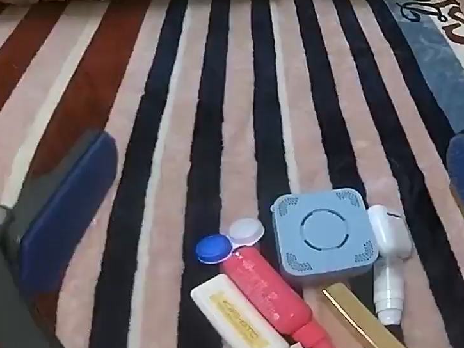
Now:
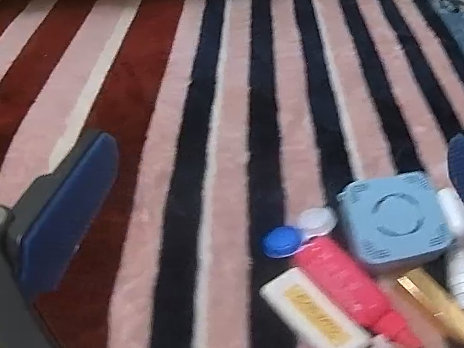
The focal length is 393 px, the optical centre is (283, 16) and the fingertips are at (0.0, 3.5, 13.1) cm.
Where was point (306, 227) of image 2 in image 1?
[236, 236]
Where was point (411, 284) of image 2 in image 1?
[334, 297]
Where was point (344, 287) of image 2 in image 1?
[265, 296]
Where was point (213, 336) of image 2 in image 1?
[146, 333]
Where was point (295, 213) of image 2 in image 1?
[228, 222]
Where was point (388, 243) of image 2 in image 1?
[312, 256]
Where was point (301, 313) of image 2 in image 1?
[225, 318]
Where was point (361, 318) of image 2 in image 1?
[280, 326]
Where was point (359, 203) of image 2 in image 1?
[287, 216]
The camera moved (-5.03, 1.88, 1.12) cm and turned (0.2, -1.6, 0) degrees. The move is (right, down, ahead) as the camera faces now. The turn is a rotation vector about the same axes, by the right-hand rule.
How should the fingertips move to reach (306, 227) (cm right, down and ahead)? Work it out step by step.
In image 1: (236, 236)
Lens distortion: too large to triangulate
Depth by eye: about 27.9 cm
Right of the camera: about 1.9 cm
Down from the camera: about 16.7 cm
Offset = (right, down, depth) - fingertips = (1.9, 16.7, 27.9) - (0.0, 3.5, 13.1) = (1.9, 13.2, 14.8) cm
Is that point where the fingertips would close? no
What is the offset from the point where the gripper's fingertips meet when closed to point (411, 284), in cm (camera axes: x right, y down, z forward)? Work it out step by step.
In image 1: (334, 297)
Lens distortion: too large to triangulate
Depth by eye: about 23.7 cm
Right of the camera: about 9.8 cm
Down from the camera: about 20.4 cm
Offset = (right, down, depth) - fingertips = (9.8, 20.4, 23.7) - (0.0, 3.5, 13.1) = (9.8, 16.9, 10.6) cm
Is that point where the fingertips would close? no
